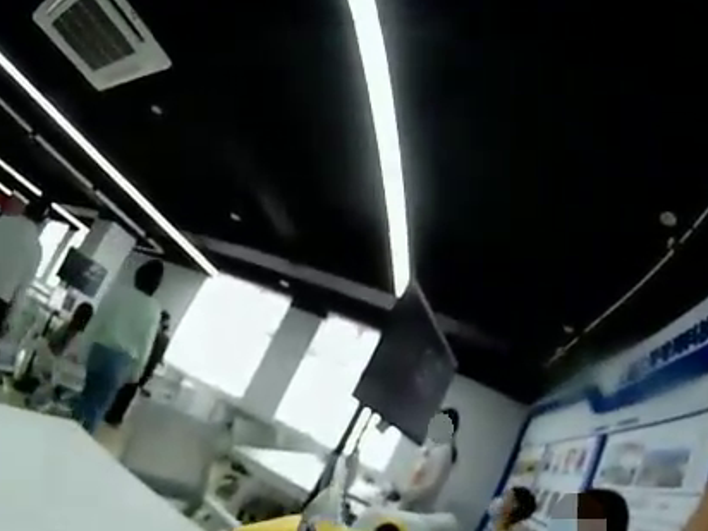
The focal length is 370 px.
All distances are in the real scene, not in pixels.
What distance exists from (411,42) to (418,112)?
1.484 feet

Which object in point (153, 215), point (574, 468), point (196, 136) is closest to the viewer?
point (574, 468)

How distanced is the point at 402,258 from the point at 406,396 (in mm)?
1647

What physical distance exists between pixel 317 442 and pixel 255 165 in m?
3.181

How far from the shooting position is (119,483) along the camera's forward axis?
2.234ft

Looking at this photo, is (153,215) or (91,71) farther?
(153,215)

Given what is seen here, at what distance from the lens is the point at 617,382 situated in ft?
6.581

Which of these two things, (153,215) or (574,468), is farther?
(153,215)

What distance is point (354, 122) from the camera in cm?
217.2

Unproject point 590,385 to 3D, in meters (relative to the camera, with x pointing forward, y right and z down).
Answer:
(2.474, 2.030, 0.861)

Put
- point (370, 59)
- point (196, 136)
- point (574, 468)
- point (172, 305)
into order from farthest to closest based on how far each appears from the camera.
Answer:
point (172, 305) > point (196, 136) > point (574, 468) > point (370, 59)

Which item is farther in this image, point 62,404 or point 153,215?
point 153,215

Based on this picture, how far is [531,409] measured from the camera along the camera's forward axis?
3791mm

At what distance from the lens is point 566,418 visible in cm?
266.3

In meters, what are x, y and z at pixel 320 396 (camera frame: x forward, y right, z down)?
(4.349, -0.409, 1.636)

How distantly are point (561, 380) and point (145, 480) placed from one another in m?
3.801

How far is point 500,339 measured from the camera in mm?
3705

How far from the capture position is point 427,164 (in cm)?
219.7

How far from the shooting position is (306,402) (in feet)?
14.117

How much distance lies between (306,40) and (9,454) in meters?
2.085

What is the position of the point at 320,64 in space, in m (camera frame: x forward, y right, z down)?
(1.818, -0.145, -1.147)

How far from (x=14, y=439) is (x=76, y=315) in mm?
2489

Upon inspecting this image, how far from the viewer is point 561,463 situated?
2258 millimetres
